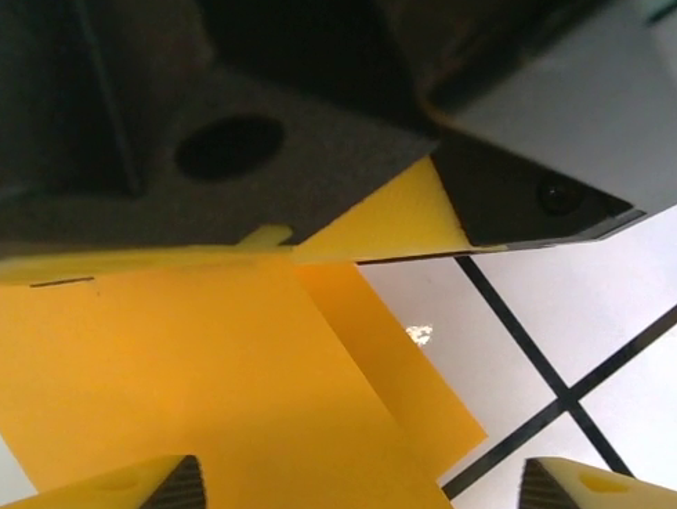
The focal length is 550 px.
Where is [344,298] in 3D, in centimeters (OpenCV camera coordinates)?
(0.2, 1.2, 14.4)

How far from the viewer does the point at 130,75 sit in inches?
1.23

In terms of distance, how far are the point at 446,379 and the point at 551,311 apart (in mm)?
34

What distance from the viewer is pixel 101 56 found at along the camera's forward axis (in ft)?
0.11

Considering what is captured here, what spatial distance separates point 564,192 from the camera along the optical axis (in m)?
0.07

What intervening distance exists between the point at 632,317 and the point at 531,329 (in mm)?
28

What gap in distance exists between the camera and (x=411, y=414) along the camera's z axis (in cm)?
13.8

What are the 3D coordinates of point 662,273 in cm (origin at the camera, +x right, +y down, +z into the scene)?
(8.9, 0.5, 14.6)

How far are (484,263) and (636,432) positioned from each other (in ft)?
0.19

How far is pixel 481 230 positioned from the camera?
0.245 feet

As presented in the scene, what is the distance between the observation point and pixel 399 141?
3.8cm

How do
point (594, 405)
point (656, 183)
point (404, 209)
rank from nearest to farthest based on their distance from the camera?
point (656, 183), point (404, 209), point (594, 405)

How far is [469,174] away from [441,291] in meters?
0.07

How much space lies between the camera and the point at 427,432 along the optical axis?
0.14m

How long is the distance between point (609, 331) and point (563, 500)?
0.08 metres

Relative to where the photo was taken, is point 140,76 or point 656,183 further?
point 656,183

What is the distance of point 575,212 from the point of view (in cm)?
6.8

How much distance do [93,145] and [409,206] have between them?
0.05 metres

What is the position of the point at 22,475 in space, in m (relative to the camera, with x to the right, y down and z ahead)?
(-0.078, 0.055, 0.134)

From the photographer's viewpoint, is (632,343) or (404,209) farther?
(632,343)

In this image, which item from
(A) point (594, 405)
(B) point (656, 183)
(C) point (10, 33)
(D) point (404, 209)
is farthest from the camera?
(A) point (594, 405)

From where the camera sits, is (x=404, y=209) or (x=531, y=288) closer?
(x=404, y=209)

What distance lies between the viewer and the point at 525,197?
0.234 feet
